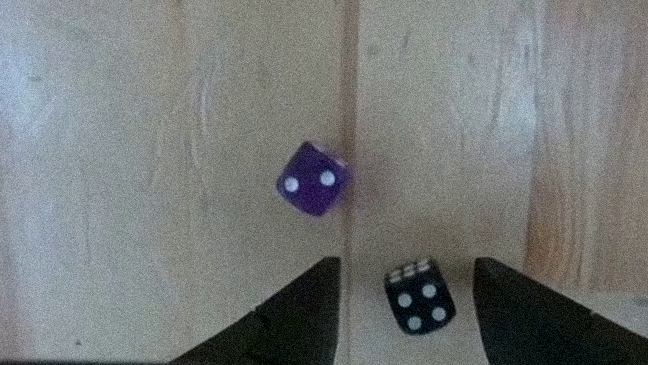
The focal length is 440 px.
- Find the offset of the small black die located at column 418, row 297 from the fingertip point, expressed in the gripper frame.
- right: 0.2 centimetres, down: 0.2 centimetres and back: 0.7 centimetres
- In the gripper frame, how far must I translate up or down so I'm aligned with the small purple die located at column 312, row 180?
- up: 2.5 centimetres
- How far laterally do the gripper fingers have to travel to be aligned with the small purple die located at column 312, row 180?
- left: 2.3 centimetres
